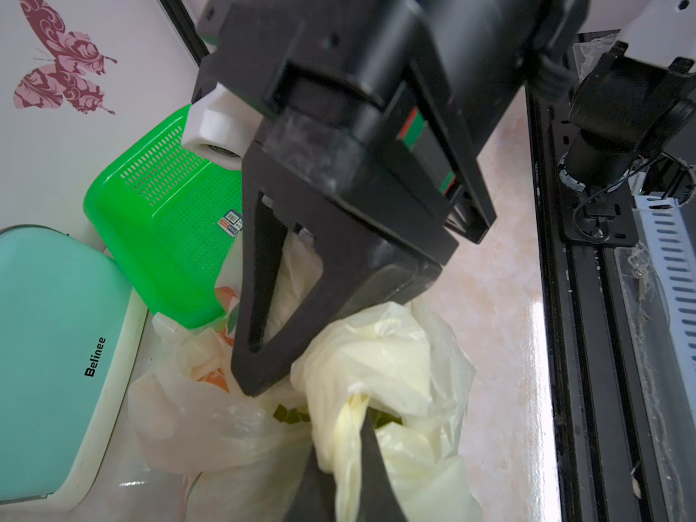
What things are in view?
A black robot gripper, plastic bags, a basket, a container labelled Belinee, a butterfly decoration and a black metal rail are in view.
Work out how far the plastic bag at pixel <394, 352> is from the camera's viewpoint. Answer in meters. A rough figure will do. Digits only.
0.08
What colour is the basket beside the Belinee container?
The basket is bright green.
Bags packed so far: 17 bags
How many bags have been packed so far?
17 bags have been packed so far.
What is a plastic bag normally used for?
Carrying or holding items
